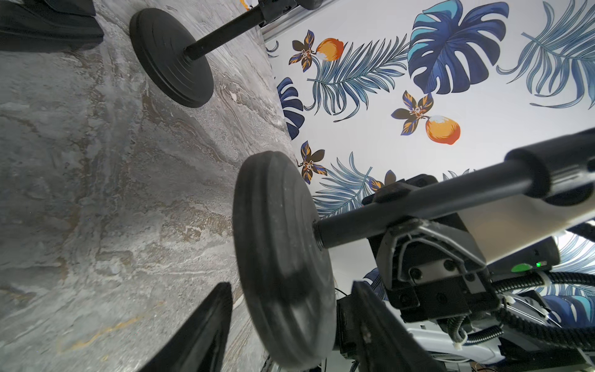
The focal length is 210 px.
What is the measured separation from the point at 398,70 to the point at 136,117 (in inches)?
26.12

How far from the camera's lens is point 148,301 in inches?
6.81

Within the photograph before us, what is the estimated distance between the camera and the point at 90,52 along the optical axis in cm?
18.1

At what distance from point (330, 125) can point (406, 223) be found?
23.78 inches

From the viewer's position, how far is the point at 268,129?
20.34 inches

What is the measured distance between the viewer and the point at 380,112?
24.98 inches

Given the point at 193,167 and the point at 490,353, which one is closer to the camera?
the point at 193,167

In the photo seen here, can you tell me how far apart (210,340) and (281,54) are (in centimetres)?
80.3

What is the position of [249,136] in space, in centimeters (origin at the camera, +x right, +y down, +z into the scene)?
(-8.7, -7.4, 41.7)

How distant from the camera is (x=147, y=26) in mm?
231

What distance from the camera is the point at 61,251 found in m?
0.13

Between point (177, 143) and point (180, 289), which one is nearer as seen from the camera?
point (180, 289)

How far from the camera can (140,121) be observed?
208mm

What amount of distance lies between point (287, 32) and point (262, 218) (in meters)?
0.80

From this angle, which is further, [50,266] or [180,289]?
[180,289]

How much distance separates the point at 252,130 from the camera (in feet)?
1.42

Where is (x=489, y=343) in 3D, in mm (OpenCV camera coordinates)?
(339, 273, 360)

